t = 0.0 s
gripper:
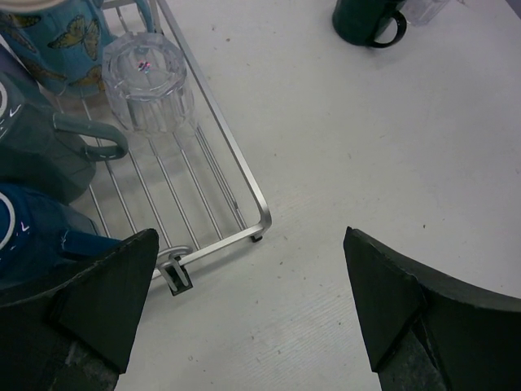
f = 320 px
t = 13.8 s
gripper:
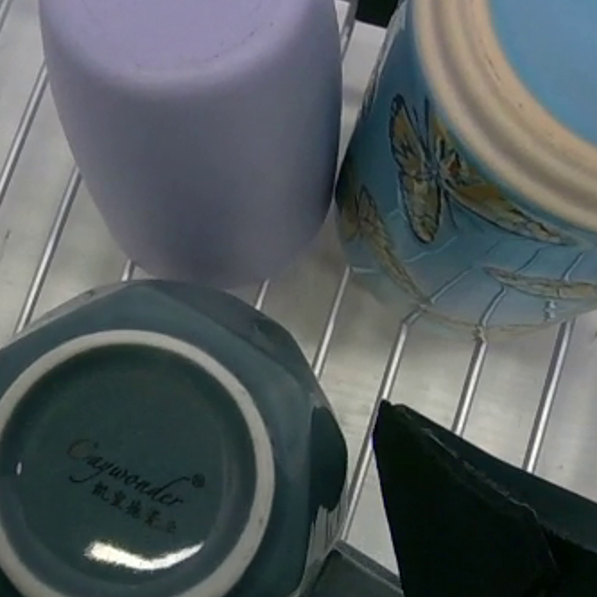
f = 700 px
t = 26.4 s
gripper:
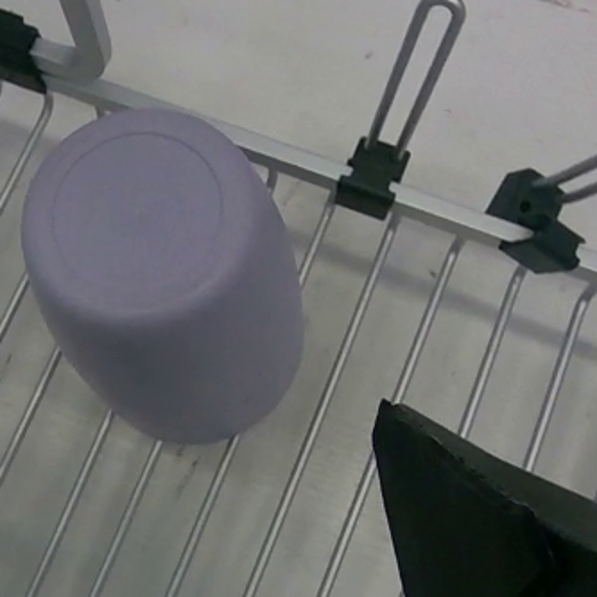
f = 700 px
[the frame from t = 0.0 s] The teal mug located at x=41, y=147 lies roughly 18 cm from the fingertips.
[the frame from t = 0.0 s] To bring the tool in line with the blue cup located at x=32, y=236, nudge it left.
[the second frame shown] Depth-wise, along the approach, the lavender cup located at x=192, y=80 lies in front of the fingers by 4 cm.
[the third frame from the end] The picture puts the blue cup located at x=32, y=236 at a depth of 19 cm.
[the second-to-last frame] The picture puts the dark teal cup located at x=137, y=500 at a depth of 11 cm.
